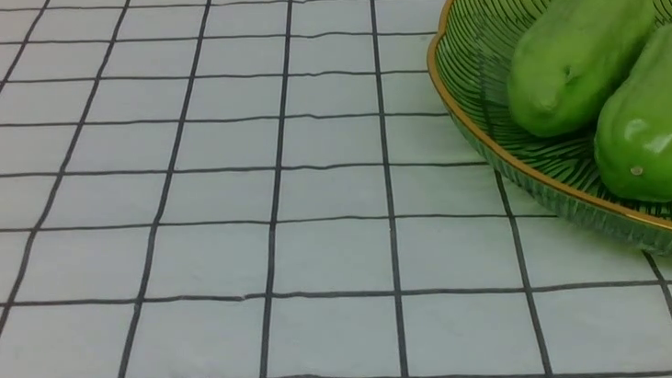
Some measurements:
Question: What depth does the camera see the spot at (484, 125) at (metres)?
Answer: It's about 0.373 m away.

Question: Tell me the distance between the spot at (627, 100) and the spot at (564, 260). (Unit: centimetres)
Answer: The distance is about 6.7 cm.

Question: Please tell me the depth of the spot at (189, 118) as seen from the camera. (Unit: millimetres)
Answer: The depth is 400 mm.

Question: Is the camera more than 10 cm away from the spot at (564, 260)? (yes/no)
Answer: yes

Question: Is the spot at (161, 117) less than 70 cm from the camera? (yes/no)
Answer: yes

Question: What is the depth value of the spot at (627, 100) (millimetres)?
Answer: That's 324 mm.

